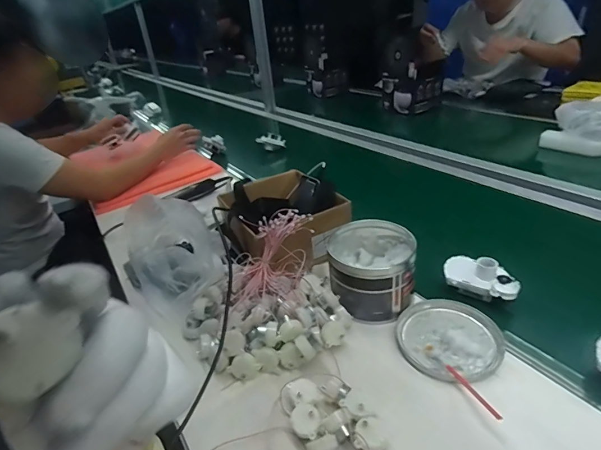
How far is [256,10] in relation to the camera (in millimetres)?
1530

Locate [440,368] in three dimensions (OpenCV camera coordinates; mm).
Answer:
(172, 178, 478)

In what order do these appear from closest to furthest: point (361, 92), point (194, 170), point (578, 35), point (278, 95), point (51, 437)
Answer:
point (51, 437) < point (194, 170) < point (578, 35) < point (361, 92) < point (278, 95)

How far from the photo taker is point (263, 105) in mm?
1763

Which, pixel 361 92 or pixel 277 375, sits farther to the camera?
pixel 361 92

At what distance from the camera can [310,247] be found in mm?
661

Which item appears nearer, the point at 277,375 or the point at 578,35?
the point at 277,375

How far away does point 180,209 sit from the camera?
2.035 ft

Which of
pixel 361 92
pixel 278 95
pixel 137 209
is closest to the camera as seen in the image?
pixel 137 209

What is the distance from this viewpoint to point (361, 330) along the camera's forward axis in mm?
551

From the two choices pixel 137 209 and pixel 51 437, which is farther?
pixel 137 209

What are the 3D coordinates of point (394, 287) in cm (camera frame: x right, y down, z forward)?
(12.9, 8.6, 52.8)

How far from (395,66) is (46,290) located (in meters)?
1.527

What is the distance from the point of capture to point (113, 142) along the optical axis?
128.2 centimetres

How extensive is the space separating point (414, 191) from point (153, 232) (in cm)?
102.1

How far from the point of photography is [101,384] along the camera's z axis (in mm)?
142

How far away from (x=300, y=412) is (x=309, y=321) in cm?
12.5

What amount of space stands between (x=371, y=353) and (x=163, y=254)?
38.5 cm

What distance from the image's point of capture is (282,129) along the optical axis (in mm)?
1718

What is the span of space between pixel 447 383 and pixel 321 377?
6.01 inches

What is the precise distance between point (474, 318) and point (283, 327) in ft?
0.878

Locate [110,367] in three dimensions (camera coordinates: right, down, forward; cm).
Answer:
(-7.5, 5.6, 14.5)

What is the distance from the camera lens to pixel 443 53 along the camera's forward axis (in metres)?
1.455
